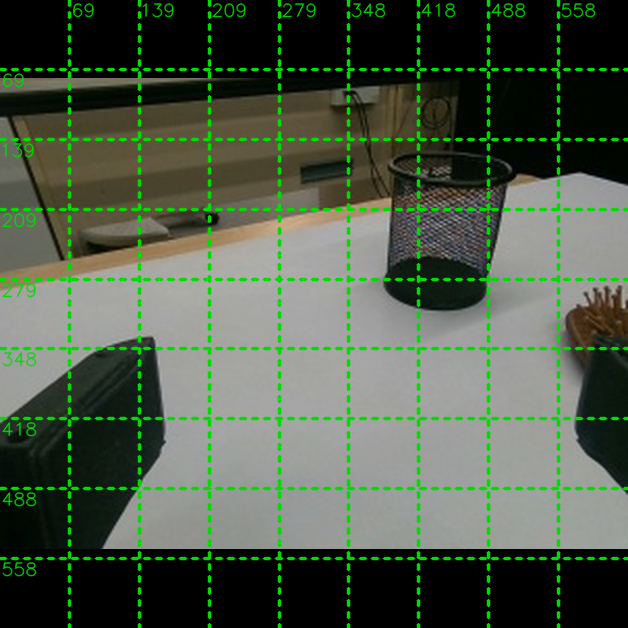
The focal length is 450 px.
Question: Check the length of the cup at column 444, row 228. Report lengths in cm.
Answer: 13 cm.

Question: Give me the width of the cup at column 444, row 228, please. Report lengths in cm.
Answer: 8 cm.

